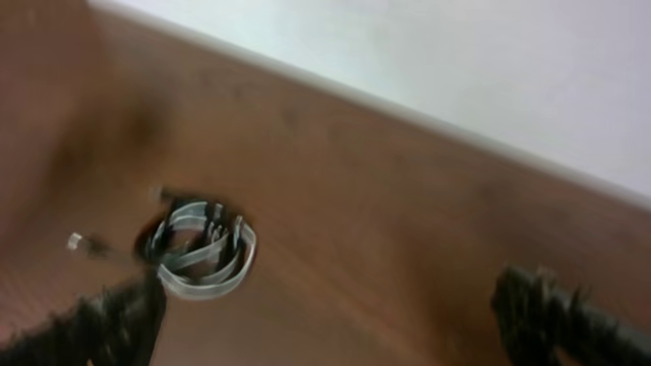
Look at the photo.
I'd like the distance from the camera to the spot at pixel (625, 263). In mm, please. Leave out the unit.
393
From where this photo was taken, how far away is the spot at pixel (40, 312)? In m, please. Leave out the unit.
0.364
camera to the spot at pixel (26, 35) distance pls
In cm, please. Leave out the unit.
73.8
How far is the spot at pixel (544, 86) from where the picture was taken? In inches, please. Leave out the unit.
16.6
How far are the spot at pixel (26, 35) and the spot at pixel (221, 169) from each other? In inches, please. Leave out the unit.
25.7
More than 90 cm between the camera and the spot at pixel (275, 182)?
No.
